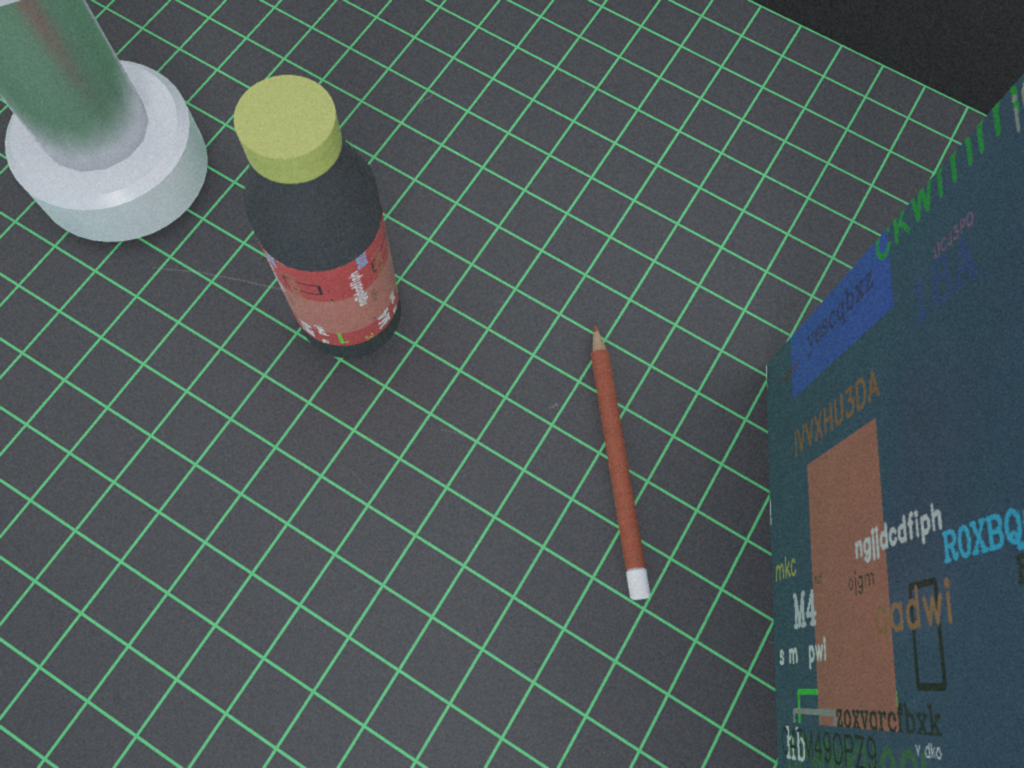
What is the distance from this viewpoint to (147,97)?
377 millimetres

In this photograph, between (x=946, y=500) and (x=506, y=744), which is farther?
(x=506, y=744)

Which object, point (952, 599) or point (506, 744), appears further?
point (506, 744)

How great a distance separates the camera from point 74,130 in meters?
0.339

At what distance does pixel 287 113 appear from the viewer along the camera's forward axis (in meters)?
0.254

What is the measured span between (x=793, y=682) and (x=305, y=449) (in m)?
0.214

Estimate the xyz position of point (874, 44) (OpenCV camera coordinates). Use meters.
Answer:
(0.308, -0.289, 0.724)

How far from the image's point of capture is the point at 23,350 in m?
0.372

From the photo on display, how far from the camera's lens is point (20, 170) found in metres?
0.363

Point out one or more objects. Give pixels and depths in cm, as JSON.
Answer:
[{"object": "bottle", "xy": [317, 217], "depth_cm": 27.6}]

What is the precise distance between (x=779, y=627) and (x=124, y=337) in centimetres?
30.3

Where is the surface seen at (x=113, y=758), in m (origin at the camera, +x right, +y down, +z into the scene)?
(-0.149, 0.140, 0.318)

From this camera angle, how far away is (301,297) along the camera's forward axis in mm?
322

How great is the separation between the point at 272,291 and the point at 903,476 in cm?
27.1

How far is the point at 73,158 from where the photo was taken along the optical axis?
13.95 inches

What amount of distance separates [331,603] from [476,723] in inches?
2.90

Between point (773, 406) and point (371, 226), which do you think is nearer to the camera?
point (371, 226)

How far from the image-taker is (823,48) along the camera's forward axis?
445mm
